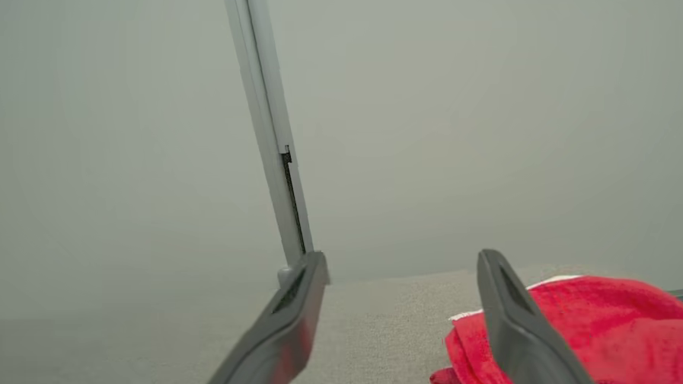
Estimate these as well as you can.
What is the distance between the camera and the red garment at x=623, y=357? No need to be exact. 18 centimeters
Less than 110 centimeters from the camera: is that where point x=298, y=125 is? yep
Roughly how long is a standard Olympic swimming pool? A standard Olympic swimming pool is 50 metres long.
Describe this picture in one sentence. Two dark gripper fingers reach over a grey surface with a bunched red cloth on the right, in front of a pale wall with a metal post.
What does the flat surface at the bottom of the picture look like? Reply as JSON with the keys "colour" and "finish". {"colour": "grey", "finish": "speckled"}
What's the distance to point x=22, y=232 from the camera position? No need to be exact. 87 centimeters
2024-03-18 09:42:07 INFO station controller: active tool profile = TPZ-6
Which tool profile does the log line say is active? The active tool profile is TPZ-6.
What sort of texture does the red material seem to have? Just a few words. Soft and plush-looking
